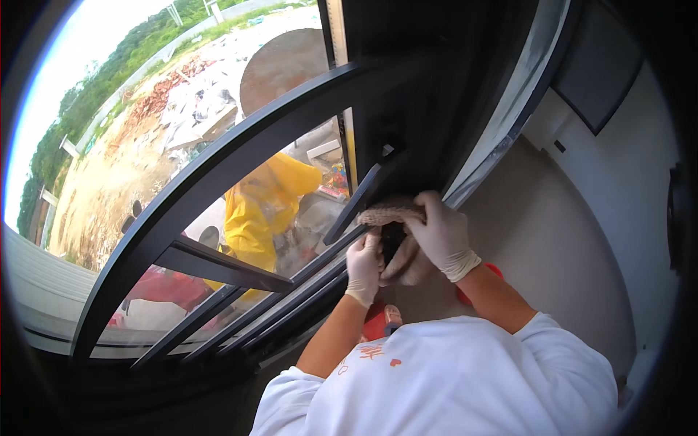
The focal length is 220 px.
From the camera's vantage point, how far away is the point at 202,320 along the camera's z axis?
0.194m

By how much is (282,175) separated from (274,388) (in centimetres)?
102.0

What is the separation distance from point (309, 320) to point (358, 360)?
46.1 centimetres

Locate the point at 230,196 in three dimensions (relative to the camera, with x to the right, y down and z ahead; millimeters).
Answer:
(-563, -111, 992)

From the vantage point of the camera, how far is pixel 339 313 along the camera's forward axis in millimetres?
341

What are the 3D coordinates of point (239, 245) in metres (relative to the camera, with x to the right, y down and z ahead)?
(-0.447, 0.112, 0.867)

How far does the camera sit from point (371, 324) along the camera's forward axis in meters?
1.124

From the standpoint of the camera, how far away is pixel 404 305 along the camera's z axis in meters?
1.831

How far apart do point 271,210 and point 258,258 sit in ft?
0.880

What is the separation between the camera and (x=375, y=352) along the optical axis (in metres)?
0.239

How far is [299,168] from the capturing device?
118.6 cm

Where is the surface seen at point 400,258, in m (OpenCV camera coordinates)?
(0.119, 0.085, 0.467)

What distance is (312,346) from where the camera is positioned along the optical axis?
0.326 meters

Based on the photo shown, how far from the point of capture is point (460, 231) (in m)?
0.289

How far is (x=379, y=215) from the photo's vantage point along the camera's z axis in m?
0.326
